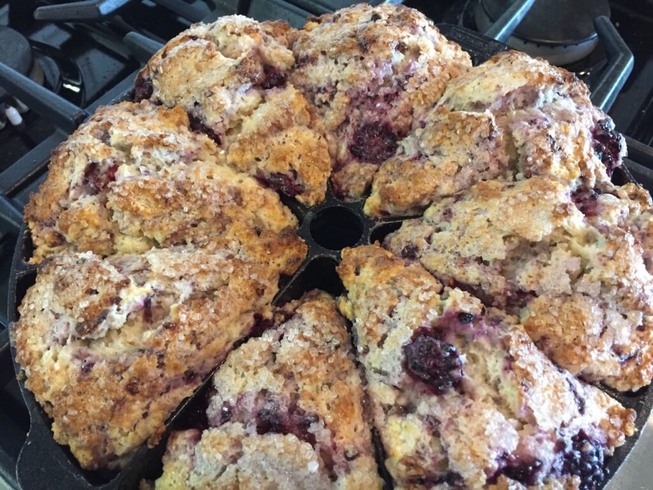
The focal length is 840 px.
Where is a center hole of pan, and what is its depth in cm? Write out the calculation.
Location: (336, 228)
Endpoints: (310, 228), (362, 228)
Span in the image = 362 - 310 = 52 px
Physical span ~ 2.3 cm
Distance = focal length * physical span / span in the image = 840 * 2.3 / 52 = 37.2 cm
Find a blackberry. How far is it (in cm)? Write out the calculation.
Location: (433, 362)
Endpoints: (410, 342), (458, 384)
Span in the image = sqrt((458 - 410)**2 + (384 - 342)**2) = 64 px
Physical span ~ 2.2 cm
Distance = focal length * physical span / span in the image = 840 * 2.2 / 64 = 28.9 cm
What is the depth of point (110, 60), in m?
0.500
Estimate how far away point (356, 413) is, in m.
0.301
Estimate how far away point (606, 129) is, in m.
0.341
